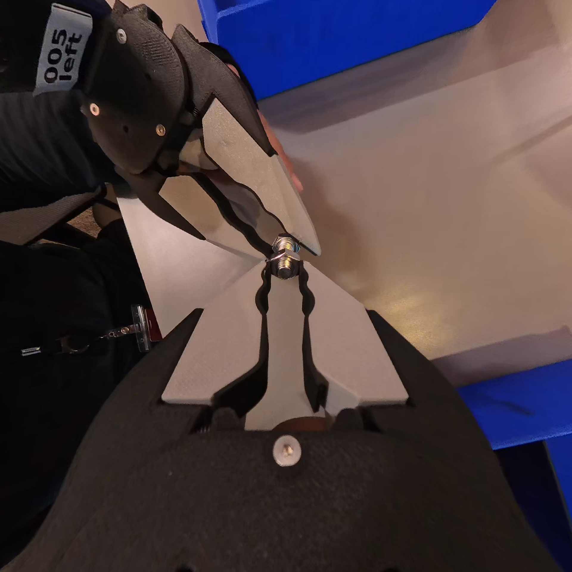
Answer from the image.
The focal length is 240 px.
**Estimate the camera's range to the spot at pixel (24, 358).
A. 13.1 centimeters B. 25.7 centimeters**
B. 25.7 centimeters

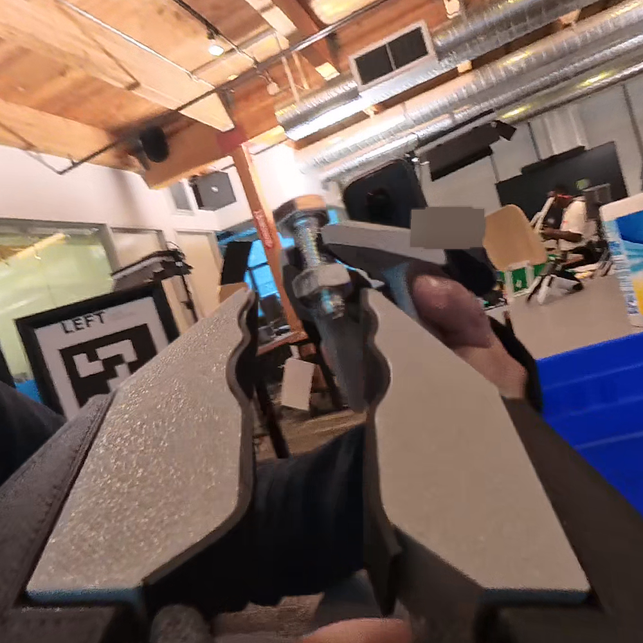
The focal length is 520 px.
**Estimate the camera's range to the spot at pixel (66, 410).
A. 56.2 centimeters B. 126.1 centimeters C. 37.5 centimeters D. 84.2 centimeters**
D. 84.2 centimeters

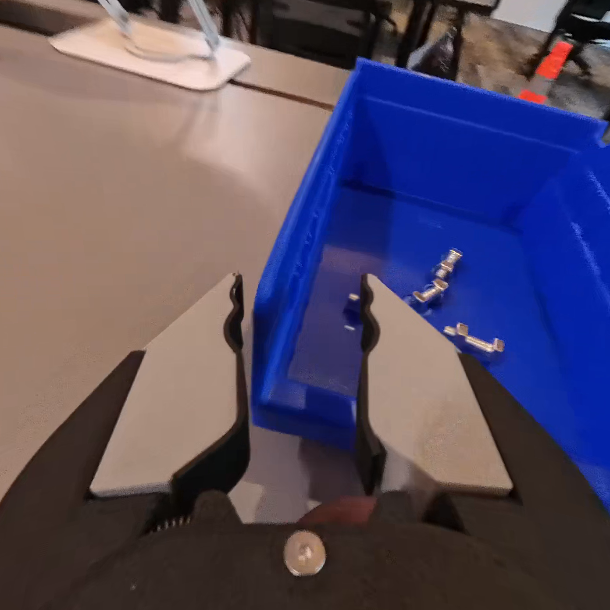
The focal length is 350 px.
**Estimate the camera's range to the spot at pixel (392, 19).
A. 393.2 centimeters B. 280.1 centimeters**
A. 393.2 centimeters

